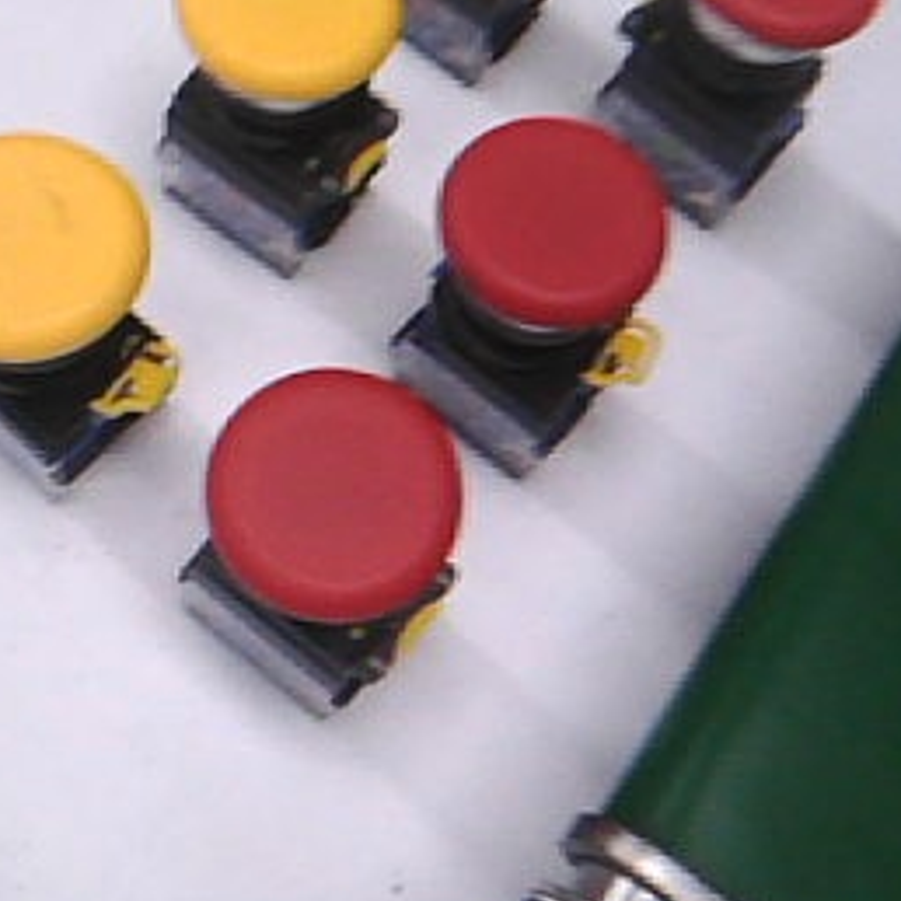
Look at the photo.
From the camera's view, to catch the red button at (337, 487) before it topples sideways into the yellow button at (19, 242), put the support on its left or right side?
[A] left
[B] right
Answer: [A]
Which side of the photo, bottom or top, should a crop start from so that the yellow button at (19, 242) disappears before the red button at (337, 487)?
[A] top
[B] bottom
Answer: [A]
Scanning the image column by column from left to right, which do you reach first, the yellow button at (19, 242) or the red button at (337, 487)?
[A] the red button
[B] the yellow button
Answer: [B]
